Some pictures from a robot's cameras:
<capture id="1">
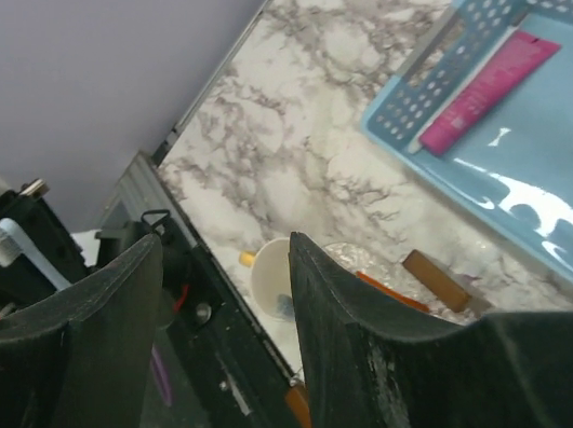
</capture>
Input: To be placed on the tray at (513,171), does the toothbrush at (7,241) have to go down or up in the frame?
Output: Up
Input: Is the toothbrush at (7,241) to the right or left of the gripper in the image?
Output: Left
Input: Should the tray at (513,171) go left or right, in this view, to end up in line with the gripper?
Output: Left
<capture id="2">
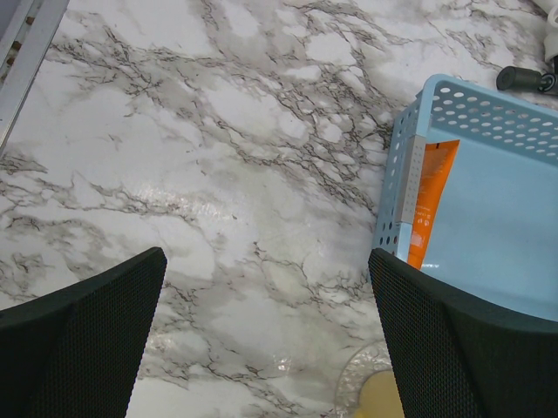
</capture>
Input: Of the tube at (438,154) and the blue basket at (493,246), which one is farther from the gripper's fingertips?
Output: The blue basket
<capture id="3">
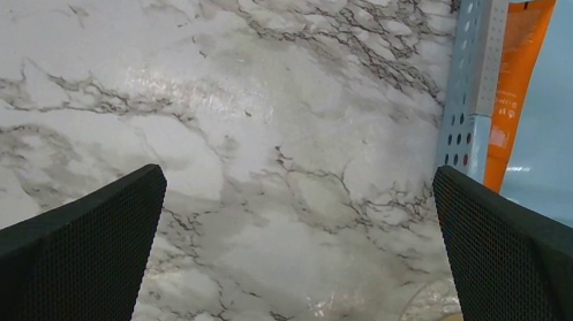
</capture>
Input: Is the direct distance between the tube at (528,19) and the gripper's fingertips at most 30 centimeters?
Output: Yes
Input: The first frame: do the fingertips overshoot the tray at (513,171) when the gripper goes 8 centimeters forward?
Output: No
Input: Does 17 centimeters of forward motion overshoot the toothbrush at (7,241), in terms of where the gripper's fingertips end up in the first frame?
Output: Yes
